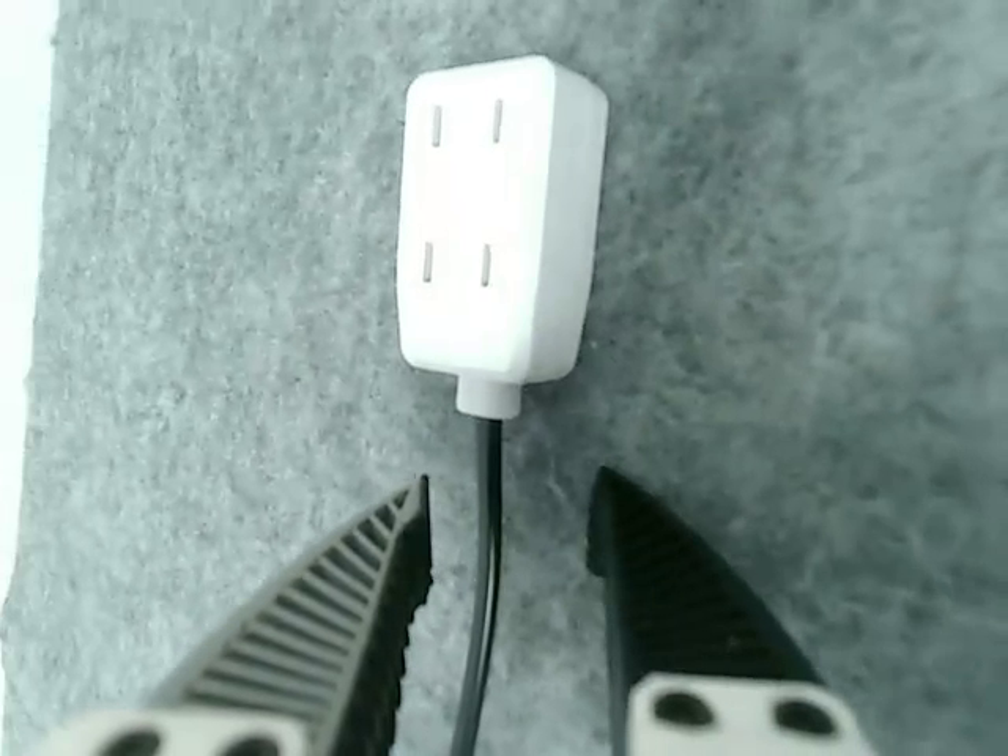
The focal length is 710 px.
How far does the white outlet block lie from the point of view of this shot? Report lengths in millimeters. Return JSON. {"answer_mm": 119}
Length of the white outlet block? Report lengths in millimeters. Return JSON. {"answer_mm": 60}
the white outlet block broader than 20 millimeters
Return JSON. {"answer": true}
